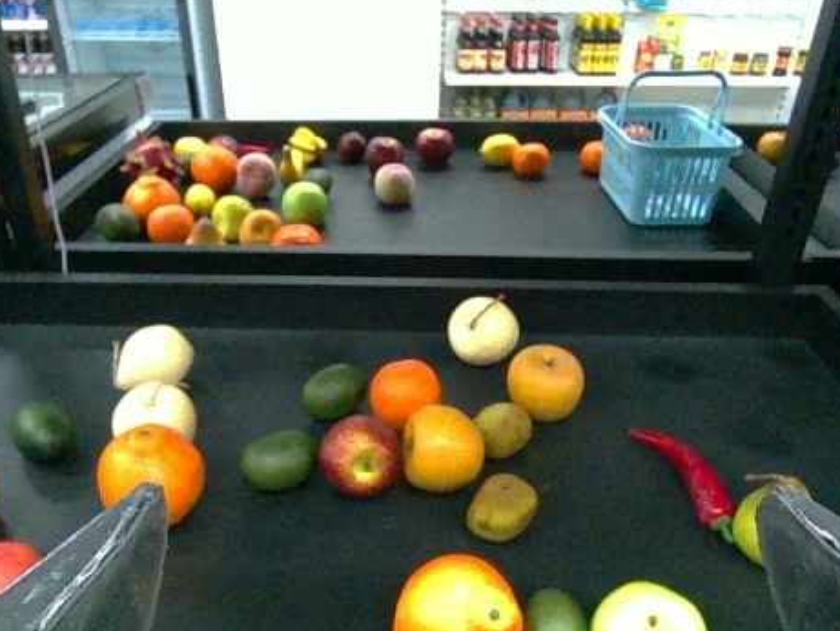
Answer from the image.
If the red chili at (707,491) started tipping sideways toward the red apple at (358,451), which side of the red chili at (707,491), right or left as the camera sees it, would need a brace?
left
Placing cropped thumbnails of the lemon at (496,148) and the red chili at (707,491) side by side in their original left-to-right order, which would be at the left end, the red chili at (707,491) or the lemon?
the lemon
In image terms, which way, right or left, should the gripper shift to go from the lemon over to the red apple?
left
If a robot cleared objects in order of distance from the camera, farthest first, would the lemon be cleared before the red apple?
yes
If a sensor reports each object's distance from the lens in meters, which reading would be higher, the red apple or the lemon?
the lemon
